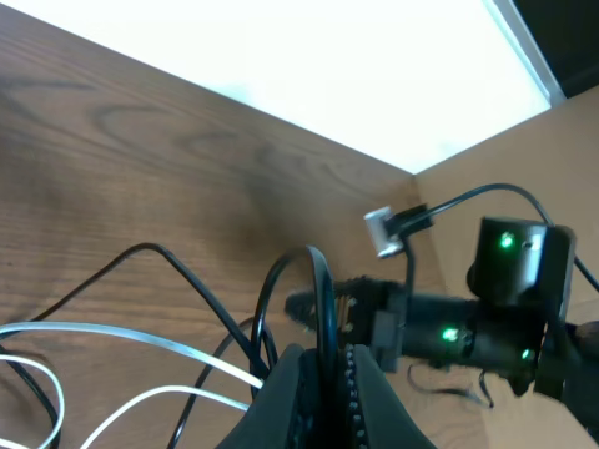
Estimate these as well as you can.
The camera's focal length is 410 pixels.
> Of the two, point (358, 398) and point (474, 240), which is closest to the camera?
Point (358, 398), I think.
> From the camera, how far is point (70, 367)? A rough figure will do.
That's 36 centimeters.
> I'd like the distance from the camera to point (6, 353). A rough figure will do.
Around 34 centimeters.
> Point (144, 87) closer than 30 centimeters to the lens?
no
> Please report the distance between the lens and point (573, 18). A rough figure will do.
The depth is 70 centimeters.
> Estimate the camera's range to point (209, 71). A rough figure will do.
Roughly 58 centimeters from the viewpoint.
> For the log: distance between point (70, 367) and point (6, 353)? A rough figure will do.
Roughly 5 centimeters in a straight line.
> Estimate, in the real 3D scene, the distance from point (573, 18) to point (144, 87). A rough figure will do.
I get 74 centimeters.
